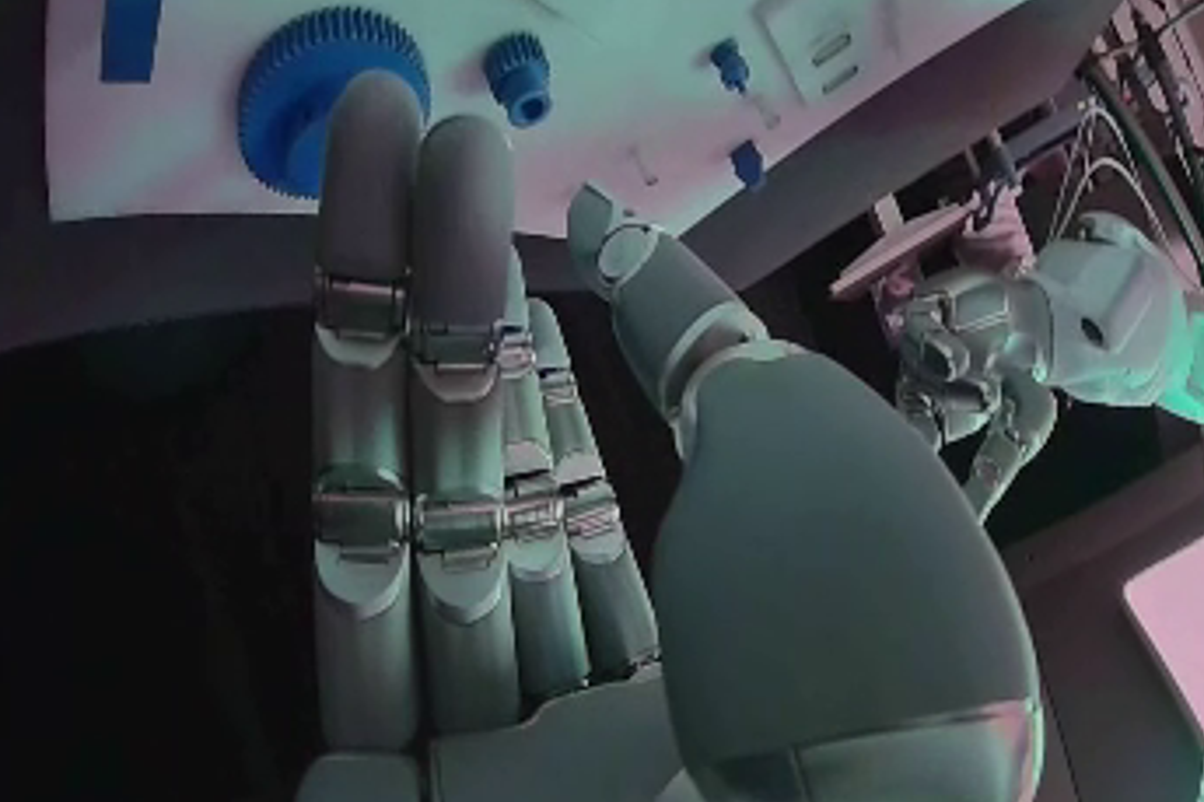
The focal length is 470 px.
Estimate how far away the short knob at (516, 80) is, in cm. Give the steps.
True span ≈ 2.7 cm
Edge pixels: (513, 37), (521, 127)
Span in pixels = √((521 - 513)² + (127 - 37)²) = 90 px
Distance from the camera = focal length · true span / span in pixels = 470 · 2.7 / 90 = 14.1 cm
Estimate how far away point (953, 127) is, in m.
0.471
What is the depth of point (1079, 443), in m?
2.236
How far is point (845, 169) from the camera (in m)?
0.459
